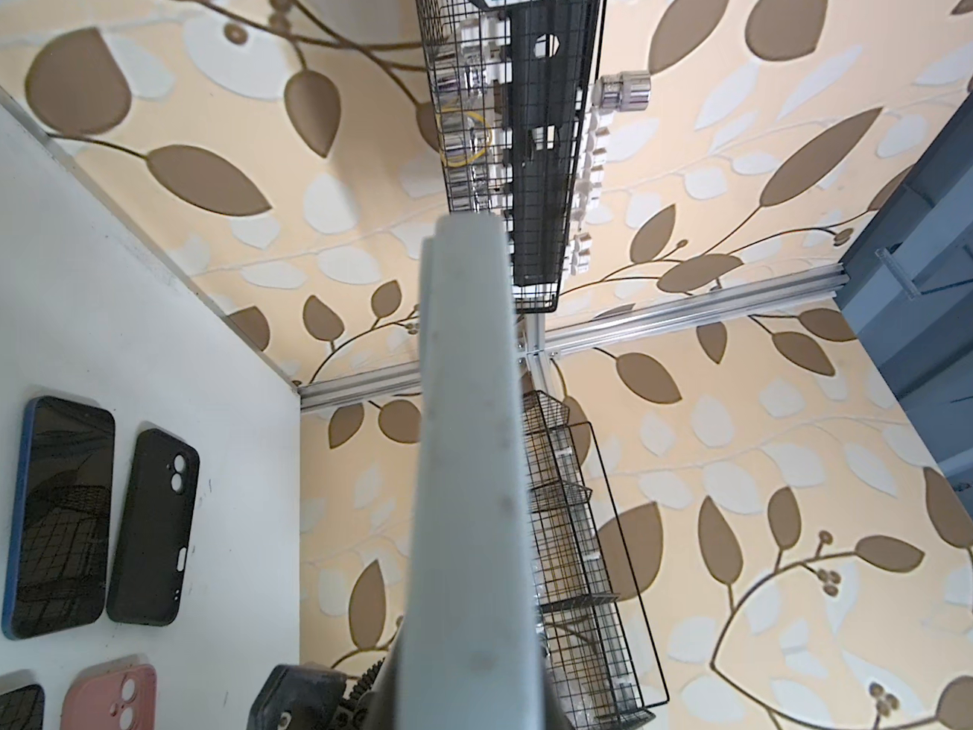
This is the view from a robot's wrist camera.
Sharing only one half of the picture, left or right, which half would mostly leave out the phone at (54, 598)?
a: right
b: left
a: right
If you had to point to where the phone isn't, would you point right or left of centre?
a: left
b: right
b: right
